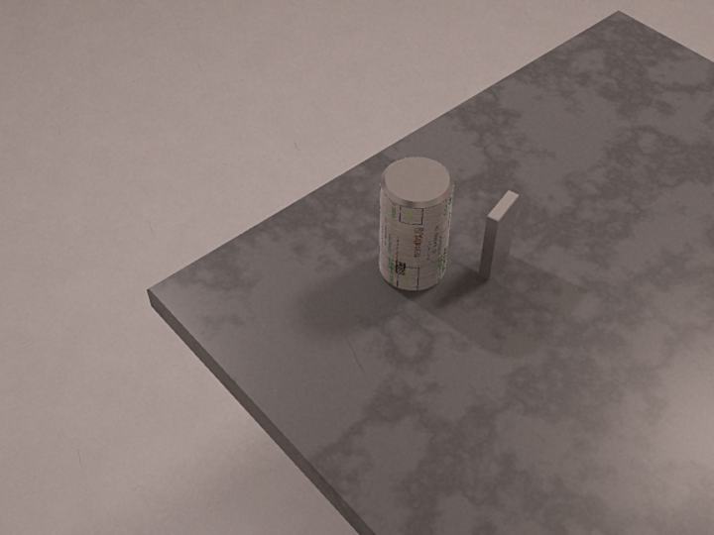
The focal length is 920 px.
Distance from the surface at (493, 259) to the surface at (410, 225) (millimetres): 107
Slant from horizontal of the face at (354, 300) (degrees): 0
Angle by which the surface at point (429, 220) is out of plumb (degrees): 0
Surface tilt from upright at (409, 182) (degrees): 90
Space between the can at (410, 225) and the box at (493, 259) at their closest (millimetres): 33
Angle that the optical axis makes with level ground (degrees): 49
